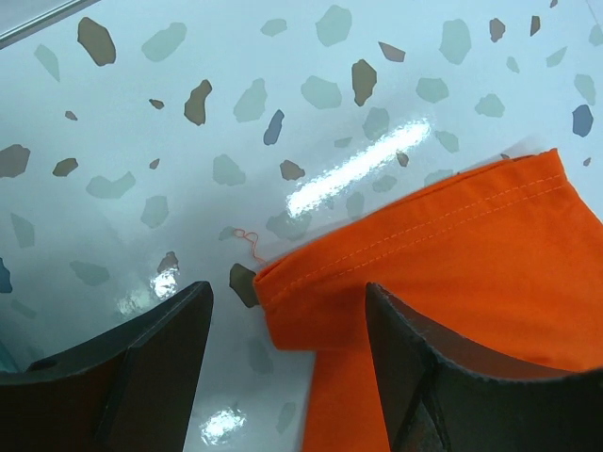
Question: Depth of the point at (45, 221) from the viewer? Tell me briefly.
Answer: It's 149 mm away.

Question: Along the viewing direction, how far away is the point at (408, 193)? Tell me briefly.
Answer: Looks like 170 mm.

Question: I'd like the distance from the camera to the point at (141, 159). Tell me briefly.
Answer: Estimated at 154 mm.

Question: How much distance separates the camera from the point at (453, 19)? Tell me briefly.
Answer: The depth is 171 mm.

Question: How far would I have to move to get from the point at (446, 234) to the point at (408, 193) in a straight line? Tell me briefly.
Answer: About 26 mm.

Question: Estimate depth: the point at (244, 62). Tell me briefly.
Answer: Somewhere near 158 mm.

